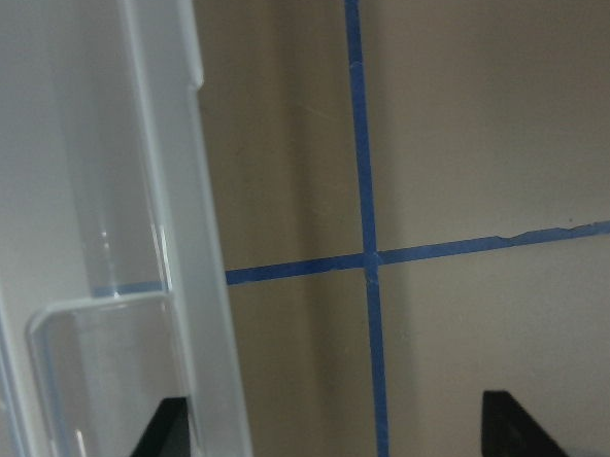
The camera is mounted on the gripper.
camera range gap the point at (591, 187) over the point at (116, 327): 2.6 inches
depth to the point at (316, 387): 13.7 inches
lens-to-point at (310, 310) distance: 13.4 inches
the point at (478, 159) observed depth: 13.9 inches
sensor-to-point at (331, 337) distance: 13.6 inches
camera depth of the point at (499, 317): 14.7 inches
